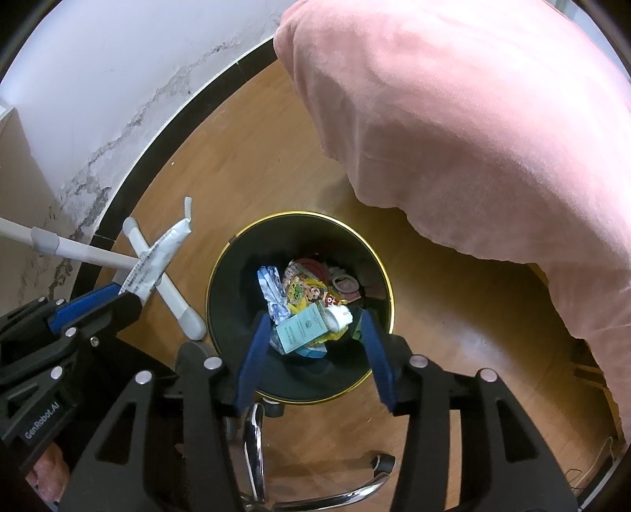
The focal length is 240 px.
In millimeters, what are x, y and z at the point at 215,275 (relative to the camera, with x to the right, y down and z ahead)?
(-133, 23, 296)

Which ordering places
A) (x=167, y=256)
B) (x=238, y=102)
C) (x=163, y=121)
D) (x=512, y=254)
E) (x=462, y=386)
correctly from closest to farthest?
1. (x=462, y=386)
2. (x=167, y=256)
3. (x=512, y=254)
4. (x=163, y=121)
5. (x=238, y=102)

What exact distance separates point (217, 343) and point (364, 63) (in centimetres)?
35.5

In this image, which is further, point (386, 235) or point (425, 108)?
point (386, 235)

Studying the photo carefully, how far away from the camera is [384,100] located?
17.1 cm

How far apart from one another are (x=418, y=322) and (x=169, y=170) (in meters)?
0.838

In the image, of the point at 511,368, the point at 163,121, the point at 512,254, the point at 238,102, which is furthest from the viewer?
the point at 238,102

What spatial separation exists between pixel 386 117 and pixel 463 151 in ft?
0.242

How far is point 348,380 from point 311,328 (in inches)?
4.57

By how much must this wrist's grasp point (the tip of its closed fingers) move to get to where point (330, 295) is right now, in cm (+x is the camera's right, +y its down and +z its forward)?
(2.3, 2.8, 28.9)

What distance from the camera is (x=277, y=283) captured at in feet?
1.332

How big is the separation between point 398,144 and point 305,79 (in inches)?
6.57

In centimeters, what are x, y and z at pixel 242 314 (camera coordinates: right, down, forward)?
(-11.7, 8.7, 36.2)

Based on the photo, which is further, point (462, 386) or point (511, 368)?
point (511, 368)

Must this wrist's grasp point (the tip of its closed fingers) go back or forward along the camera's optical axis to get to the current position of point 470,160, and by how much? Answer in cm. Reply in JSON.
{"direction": "forward", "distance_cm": 2.3}

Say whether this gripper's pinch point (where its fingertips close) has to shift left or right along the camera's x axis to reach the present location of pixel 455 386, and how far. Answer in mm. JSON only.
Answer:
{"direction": "right", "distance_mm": 47}

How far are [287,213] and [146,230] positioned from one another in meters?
0.600

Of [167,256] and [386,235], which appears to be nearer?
[167,256]

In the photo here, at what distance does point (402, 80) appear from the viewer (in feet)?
0.489

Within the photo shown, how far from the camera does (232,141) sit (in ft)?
2.047

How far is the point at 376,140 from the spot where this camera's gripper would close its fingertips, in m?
0.185

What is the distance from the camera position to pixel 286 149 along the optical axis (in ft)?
1.919

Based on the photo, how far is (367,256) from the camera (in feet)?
0.963

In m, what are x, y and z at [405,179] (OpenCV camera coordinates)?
(0.095, -0.086, 0.239)

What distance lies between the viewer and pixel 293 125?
23.60 inches

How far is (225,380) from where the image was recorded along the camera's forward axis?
0.074 m

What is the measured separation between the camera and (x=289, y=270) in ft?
1.420
